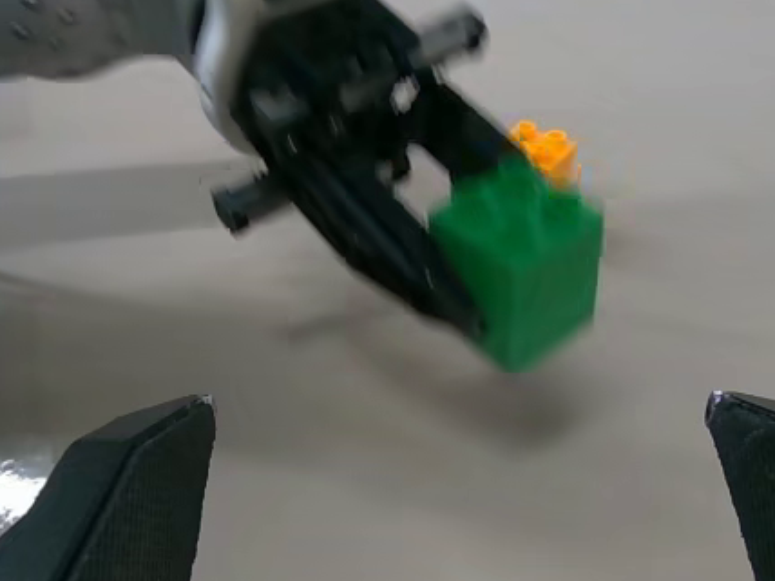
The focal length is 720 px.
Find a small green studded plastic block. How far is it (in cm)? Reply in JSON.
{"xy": [518, 236], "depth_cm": 19.1}
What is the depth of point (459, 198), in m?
0.203
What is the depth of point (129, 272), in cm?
31.3
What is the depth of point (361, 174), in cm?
20.6
